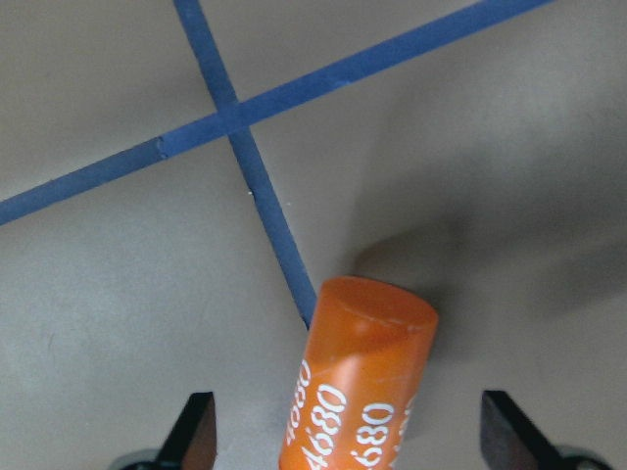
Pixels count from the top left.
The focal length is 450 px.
Of the point at [47, 31] and the point at [387, 333], the one in front from the camera's view is the point at [387, 333].
In camera coordinates, the point at [606, 159] has a depth of 178 mm.
The point at [363, 273] has a depth from the camera of 198 mm.
The camera is separated from the point at [455, 454] by 211 mm.
The camera sees the point at [66, 381] at a depth of 225 mm.
In camera coordinates, the point at [605, 314] has a depth of 190 mm.
